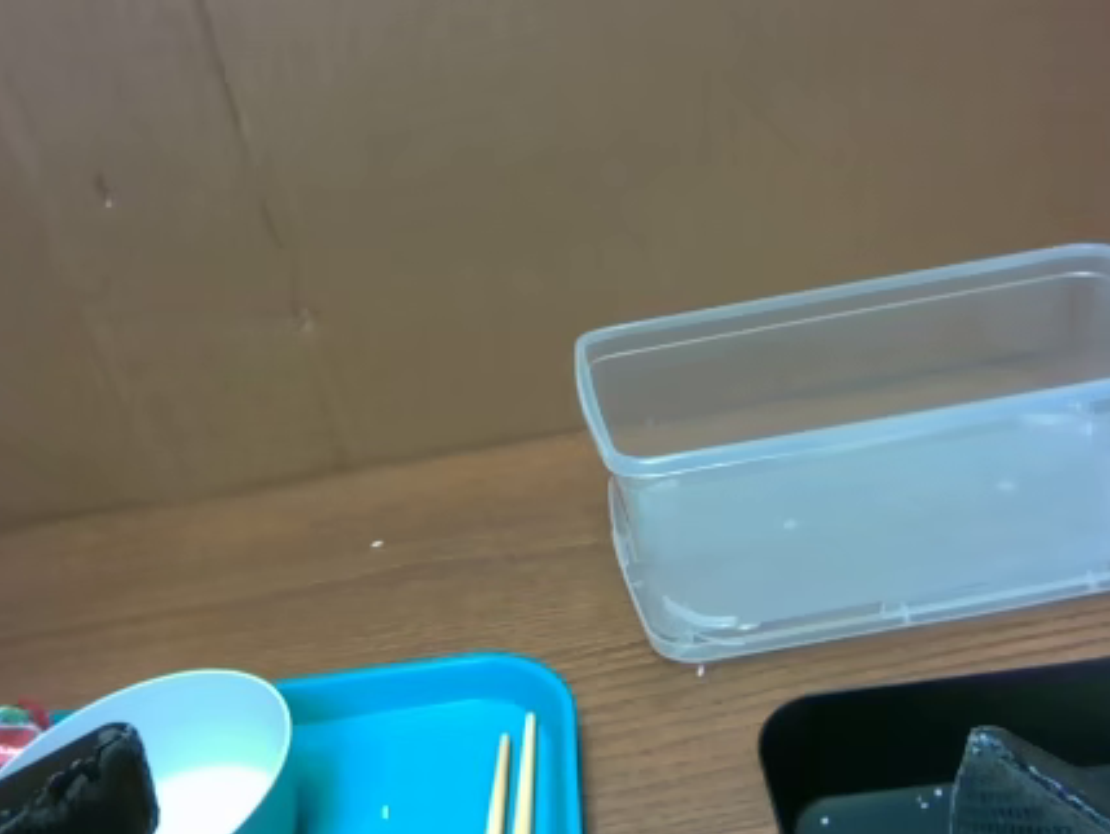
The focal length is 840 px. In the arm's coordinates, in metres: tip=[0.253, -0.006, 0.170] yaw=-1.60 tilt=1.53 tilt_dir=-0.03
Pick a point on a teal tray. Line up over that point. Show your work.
Teal tray: at (404, 723)
Where the gripper would land: below the picture
Error right in the picture ≈ -0.098 m
Error up in the picture ≈ 0.211 m
Picture right, in the arm's axes = (cos(yaw), sin(yaw)) = (cos(-1.60), sin(-1.60)) = (-0.029, -1.000)
Picture up, in the arm's axes = (-sin(yaw), cos(yaw)) = (1.000, -0.029)
Move = error right * picture right + error up * picture up = -0.098 * (-0.029, -1.000) + 0.211 * (1.000, -0.029) = (0.214, 0.092) m
New position = tip + move = (0.253, -0.006) + (0.214, 0.092) = (0.467, 0.086) m
Length of the move = sqrt(0.214^2 + 0.092^2) = 0.233 m
Lined up before the move (within 0.02 m)? 0.233 >= 0.02, so no
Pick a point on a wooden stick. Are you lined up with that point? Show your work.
Wooden stick: at (500, 767)
Where the gripper would land: below the picture
Error right in the picture ≈ -0.051 m
Error up in the picture ≈ 0.175 m
Picture right, in the arm's axes = (cos(yaw), sin(yaw)) = (cos(-1.60), sin(-1.60)) = (-0.029, -1.000)
Picture up, in the arm's axes = (-sin(yaw), cos(yaw)) = (1.000, -0.029)
Move = error right * picture right + error up * picture up = -0.051 * (-0.029, -1.000) + 0.175 * (1.000, -0.029) = (0.176, 0.046) m
New position = tip + move = (0.253, -0.006) + (0.176, 0.046) = (0.429, 0.040) m
Length of the move = sqrt(0.176^2 + 0.046^2) = 0.182 m
Lined up (within 0.02 m)? 0.182 >= 0.02, so no
